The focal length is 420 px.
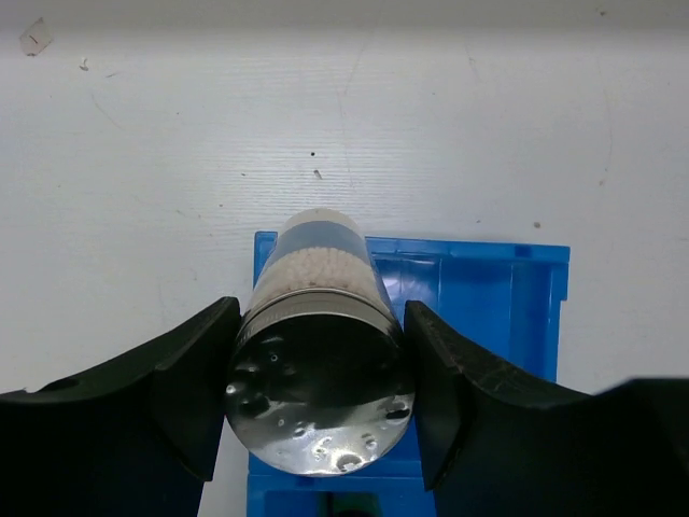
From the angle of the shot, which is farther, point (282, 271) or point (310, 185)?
point (310, 185)

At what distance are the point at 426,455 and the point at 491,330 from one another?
294 mm

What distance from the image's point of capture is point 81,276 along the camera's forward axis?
1.184 feet

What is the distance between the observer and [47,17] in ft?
1.172

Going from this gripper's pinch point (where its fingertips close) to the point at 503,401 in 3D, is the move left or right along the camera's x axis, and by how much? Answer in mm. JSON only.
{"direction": "right", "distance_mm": 30}

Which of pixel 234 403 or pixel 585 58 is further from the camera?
pixel 585 58

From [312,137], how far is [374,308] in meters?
0.284

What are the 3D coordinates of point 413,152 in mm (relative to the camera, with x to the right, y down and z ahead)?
(69, -98, 377)

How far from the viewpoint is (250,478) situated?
0.262 m

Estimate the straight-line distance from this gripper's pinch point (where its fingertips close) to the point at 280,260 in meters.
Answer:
0.023

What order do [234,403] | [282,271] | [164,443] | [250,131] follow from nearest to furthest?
[164,443] < [234,403] < [282,271] < [250,131]

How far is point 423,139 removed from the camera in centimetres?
37.7

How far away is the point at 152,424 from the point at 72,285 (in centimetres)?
33.8

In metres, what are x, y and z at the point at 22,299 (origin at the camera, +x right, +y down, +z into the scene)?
(-0.270, 0.032, 0.358)

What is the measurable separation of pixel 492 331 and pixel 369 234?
141 millimetres

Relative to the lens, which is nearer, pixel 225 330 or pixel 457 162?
pixel 225 330

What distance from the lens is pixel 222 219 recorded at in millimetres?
367

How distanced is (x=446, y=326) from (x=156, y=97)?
0.349 meters

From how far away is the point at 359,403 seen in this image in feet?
0.369

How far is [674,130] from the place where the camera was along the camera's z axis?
0.391 meters

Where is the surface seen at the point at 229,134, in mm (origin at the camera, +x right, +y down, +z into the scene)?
(-93, -112, 367)

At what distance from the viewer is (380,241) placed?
0.268m

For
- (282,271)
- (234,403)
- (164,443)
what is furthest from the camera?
(282,271)

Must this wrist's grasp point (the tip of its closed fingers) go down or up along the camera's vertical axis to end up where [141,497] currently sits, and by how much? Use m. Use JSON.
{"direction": "down", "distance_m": 0.028}

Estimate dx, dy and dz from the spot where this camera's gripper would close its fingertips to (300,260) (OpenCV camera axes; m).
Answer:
(-0.007, -0.018, -0.007)

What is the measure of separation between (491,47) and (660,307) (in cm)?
28.8

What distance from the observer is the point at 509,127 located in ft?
1.253
